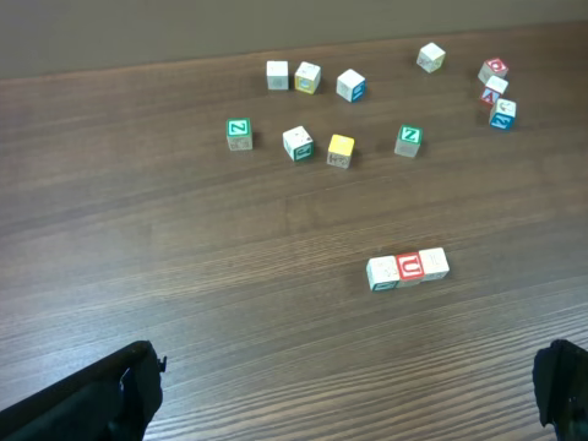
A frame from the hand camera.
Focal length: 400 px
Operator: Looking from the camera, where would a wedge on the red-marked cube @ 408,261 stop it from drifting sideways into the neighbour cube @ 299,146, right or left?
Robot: Left
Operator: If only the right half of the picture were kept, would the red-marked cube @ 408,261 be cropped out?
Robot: No
